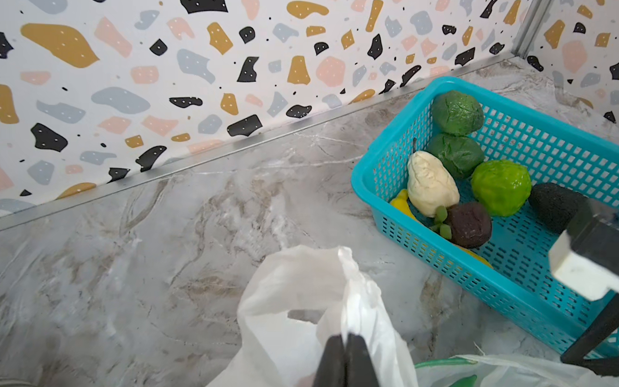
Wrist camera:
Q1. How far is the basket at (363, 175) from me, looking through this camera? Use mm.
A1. 350 mm

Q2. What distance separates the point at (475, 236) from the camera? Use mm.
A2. 354 mm

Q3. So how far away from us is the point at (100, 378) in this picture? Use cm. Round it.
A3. 36 cm

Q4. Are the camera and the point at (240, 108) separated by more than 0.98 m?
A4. no

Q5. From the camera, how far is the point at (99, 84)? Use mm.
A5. 428 mm

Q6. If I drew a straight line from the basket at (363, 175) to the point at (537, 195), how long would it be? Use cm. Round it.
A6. 26 cm

